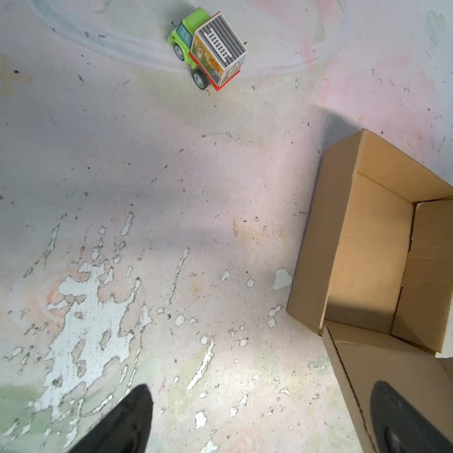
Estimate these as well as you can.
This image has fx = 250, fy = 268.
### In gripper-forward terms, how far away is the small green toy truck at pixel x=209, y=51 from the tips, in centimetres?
15.0 centimetres

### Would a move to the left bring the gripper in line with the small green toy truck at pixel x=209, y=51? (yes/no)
yes

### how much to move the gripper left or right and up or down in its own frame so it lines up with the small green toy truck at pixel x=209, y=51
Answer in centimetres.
left by 3.2 centimetres; up by 12.2 centimetres

